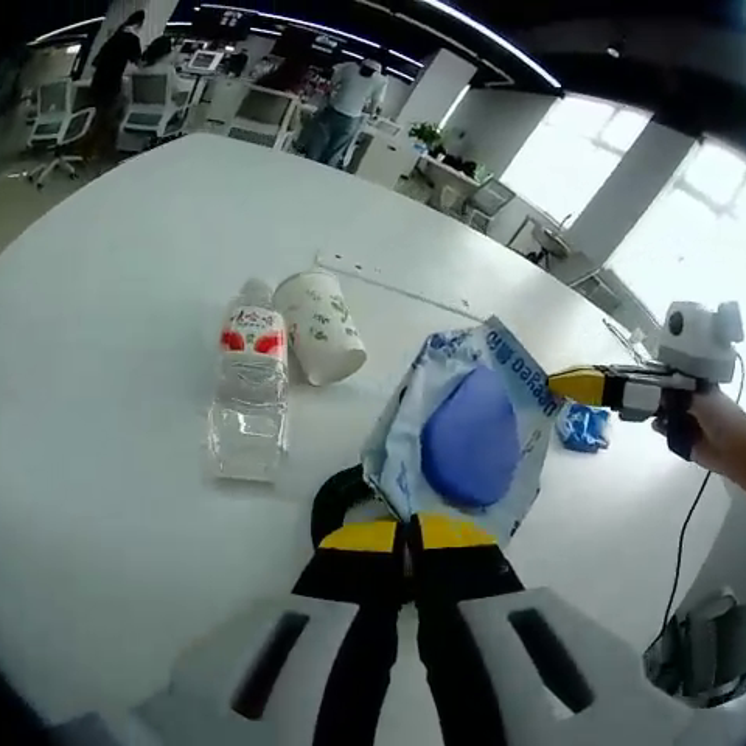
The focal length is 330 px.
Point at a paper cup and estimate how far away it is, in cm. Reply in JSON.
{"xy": [325, 341], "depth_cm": 24.5}
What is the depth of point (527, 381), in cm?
24.8
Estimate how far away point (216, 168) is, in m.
0.481
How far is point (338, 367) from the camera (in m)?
0.265
